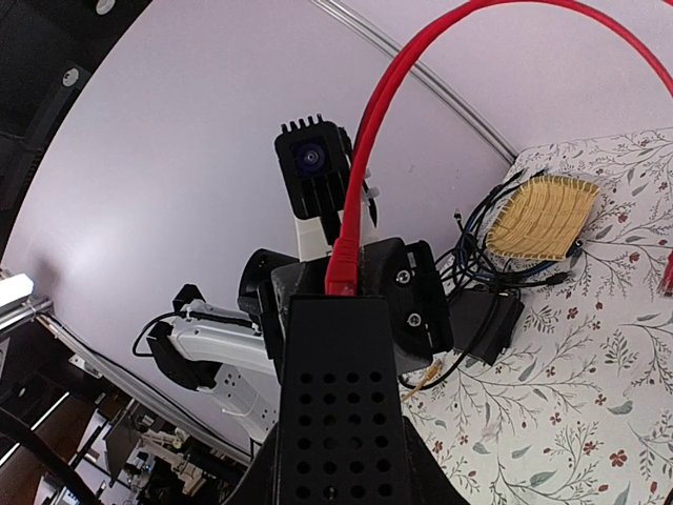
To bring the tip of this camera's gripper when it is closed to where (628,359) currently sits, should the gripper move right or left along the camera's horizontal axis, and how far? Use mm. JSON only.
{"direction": "right", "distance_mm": 290}

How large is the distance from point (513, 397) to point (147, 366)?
2.629ft

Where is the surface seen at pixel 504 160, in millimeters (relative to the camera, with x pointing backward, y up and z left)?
(-801, 222, -408)

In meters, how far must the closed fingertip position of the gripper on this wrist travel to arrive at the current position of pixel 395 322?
0.073

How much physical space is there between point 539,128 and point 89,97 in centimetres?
101.4

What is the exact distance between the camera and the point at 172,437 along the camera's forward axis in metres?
1.216

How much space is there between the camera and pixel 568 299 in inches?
15.50

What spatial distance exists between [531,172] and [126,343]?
1.009m

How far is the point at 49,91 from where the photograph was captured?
1.859 m

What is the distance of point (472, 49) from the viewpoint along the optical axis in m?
0.569

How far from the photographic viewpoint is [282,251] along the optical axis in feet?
2.550

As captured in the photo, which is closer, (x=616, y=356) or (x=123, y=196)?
(x=616, y=356)

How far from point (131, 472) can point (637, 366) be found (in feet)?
14.296

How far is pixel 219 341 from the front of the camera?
0.357 meters

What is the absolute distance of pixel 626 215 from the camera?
1.214 ft

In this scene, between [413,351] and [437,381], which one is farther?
[437,381]

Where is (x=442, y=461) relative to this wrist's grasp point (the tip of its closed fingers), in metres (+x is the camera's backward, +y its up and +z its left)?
(-0.308, -0.223, -0.135)

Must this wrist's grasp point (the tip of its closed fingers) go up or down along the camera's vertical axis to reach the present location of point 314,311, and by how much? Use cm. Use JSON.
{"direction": "up", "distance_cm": 3.7}

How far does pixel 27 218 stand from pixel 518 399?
3.578 ft

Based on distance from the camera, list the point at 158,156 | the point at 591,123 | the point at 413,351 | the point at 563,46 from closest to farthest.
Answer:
the point at 413,351 < the point at 563,46 < the point at 591,123 < the point at 158,156

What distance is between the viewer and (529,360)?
39.3 centimetres

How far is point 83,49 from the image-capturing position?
2260 mm

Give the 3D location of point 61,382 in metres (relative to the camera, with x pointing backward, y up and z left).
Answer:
(-0.730, -0.358, 0.754)

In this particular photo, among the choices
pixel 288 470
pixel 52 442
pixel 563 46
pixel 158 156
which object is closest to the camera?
pixel 288 470

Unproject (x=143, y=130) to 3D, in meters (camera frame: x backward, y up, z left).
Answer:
(-0.695, 0.269, 0.438)

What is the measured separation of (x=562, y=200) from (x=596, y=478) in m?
0.413
